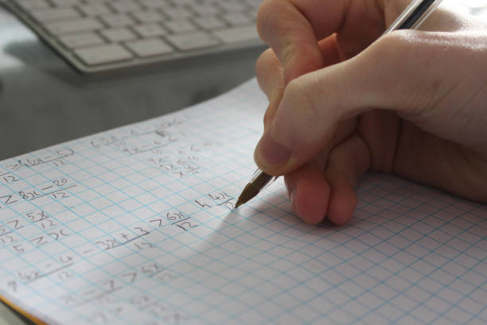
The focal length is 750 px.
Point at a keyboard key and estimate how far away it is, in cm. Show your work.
Position in the image: (73, 26)
Endpoints: (46, 29), (101, 24)
Size in pixels = √((101 - 46)² + (29 - 24)²) = 55 px
Physical size ≈ 2.5 cm
Depth = focal length × physical size / size in pixels = 750 × 2.5 / 55 = 34.1 cm
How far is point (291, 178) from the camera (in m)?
0.244
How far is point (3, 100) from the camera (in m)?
0.302
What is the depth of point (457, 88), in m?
0.222
